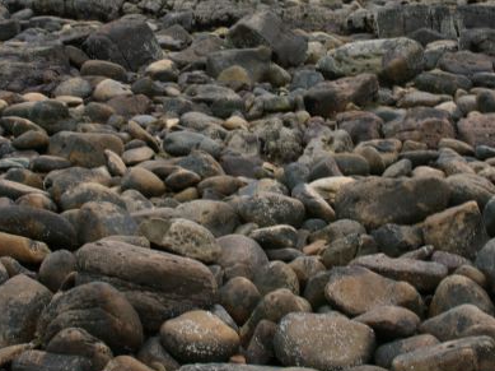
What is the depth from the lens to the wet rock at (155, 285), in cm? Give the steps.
Opposite edges: (74, 260), (216, 298)
Real size across the line of sight ≈ 37.8 cm
Size in the image = √((216 - 74)² + (298 - 260)²) = 147 px
Focal length ≈ 1000 px
Depth = focal length × real size / size in the image = 1000 × 37.8 / 147 = 257.1 cm
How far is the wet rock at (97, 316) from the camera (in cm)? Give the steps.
Opposite edges: (36, 326), (144, 338)
Real size across the line of sight ≈ 26.3 cm
Size in the image = √((144 - 36)² + (338 - 326)²) = 109 px
Depth = focal length × real size / size in the image = 1000 × 26.3 / 109 = 241.3 cm
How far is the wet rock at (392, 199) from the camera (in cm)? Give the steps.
Opposite edges: (335, 201), (450, 203)
Real size across the line of sight ≈ 34.4 cm
Size in the image = √((450 - 335)² + (203 - 201)²) = 115 px
Depth = focal length × real size / size in the image = 1000 × 34.4 / 115 = 299.1 cm
